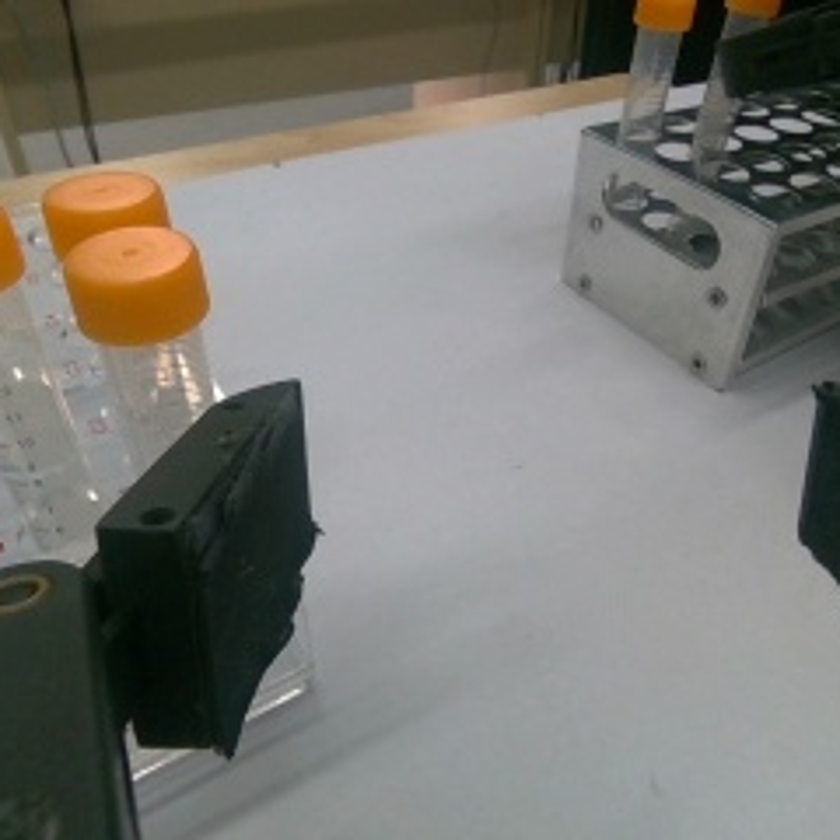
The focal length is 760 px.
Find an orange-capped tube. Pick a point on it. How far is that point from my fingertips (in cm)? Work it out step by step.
Where the fingertips would meet: at (546, 433), depth ≈ 11.2 cm
Orange-capped tube: at (96, 201), depth ≈ 13.3 cm
Ahead = object depth - fingertip depth = 13.3 - 11.2 = 2.1 cm
Right of the fingertips ≈ -7.7 cm
Down from the fingertips ≈ -4.1 cm
Total distance = sqrt(ahead^2 + right^2 + down^2) = sqrt(2.1^2 + (-7.7)^2 + (-4.1)^2) = 9.0 cm
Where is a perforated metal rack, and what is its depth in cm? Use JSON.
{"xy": [733, 250], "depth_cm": 27.3}
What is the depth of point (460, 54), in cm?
168.3
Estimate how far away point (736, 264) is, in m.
0.27
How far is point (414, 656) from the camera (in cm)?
20.6
